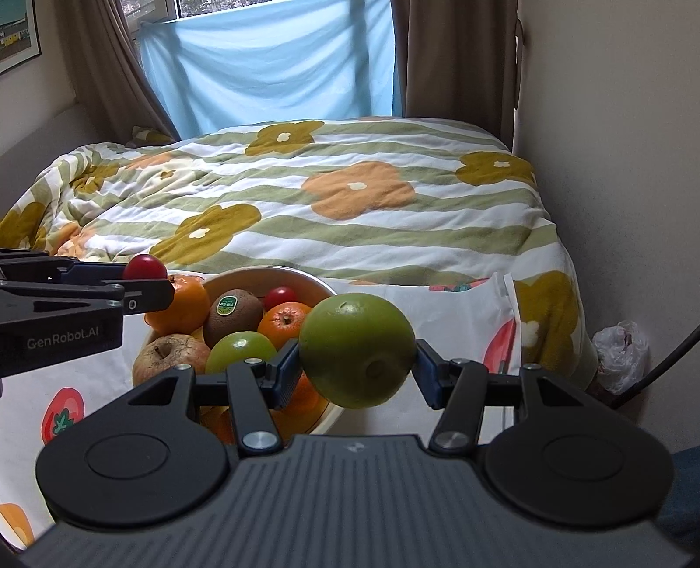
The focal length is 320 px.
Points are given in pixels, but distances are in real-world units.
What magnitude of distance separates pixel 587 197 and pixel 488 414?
79.3 cm

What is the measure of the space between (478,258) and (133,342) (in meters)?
0.573

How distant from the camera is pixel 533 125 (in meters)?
0.975

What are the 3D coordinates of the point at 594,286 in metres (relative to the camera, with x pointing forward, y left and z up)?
(0.686, -0.632, -0.047)

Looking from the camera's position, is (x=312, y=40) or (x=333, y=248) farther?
(x=312, y=40)

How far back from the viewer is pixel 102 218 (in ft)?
2.908

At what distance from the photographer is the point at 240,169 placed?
968mm

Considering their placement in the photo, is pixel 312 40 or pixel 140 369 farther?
pixel 312 40

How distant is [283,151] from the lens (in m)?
1.016

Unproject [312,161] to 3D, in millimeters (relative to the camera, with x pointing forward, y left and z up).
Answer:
(940, 124, 323)

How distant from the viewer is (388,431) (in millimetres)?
221

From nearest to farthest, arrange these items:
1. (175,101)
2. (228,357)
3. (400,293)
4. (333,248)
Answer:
(228,357) < (400,293) < (333,248) < (175,101)

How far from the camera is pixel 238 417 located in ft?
0.215

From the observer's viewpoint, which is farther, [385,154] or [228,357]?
[385,154]

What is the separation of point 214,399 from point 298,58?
154.8 centimetres

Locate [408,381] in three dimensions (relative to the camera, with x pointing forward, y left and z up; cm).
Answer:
(25.0, -4.4, -9.1)

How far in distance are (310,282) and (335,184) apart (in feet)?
1.895

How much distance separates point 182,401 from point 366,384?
0.227 feet

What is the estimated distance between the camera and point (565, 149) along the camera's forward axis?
78.0cm

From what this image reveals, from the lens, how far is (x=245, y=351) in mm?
199

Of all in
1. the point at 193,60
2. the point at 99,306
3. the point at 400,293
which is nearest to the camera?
the point at 99,306

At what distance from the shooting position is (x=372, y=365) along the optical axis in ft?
0.378

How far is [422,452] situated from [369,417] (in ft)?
0.637
